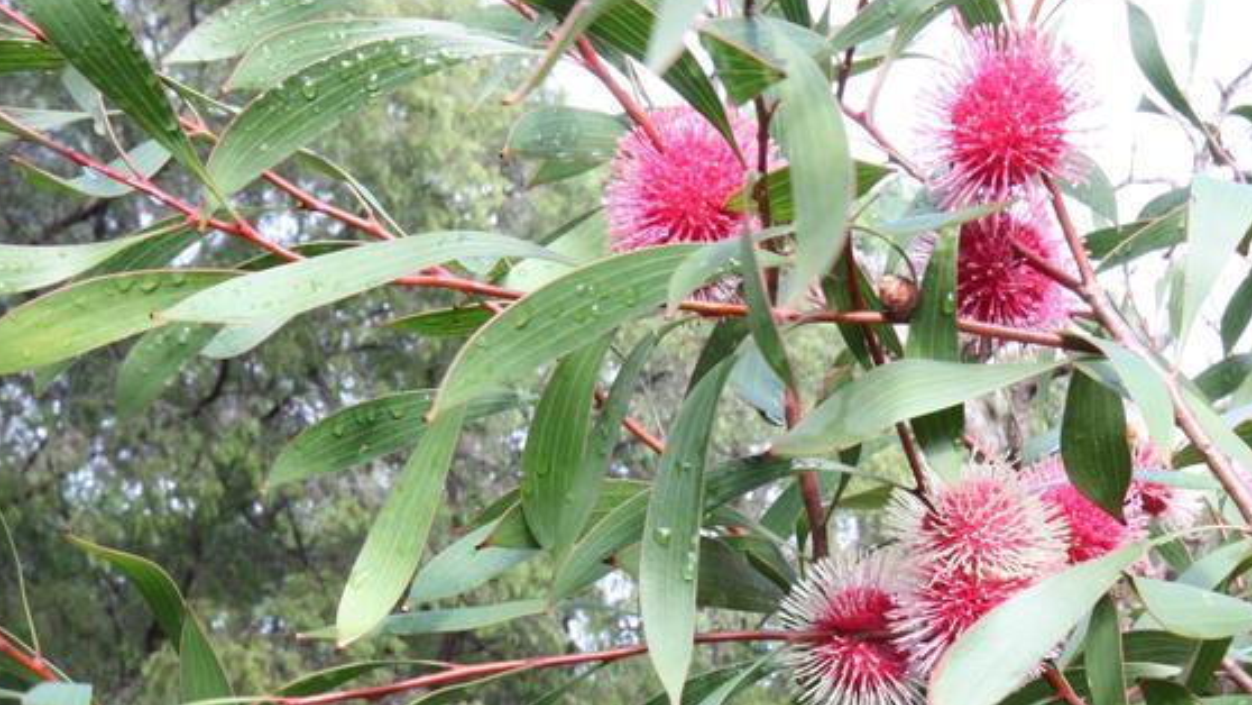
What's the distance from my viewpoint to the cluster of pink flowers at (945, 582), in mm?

436

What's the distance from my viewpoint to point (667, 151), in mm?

459

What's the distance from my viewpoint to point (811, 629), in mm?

469

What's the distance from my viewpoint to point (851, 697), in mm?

464

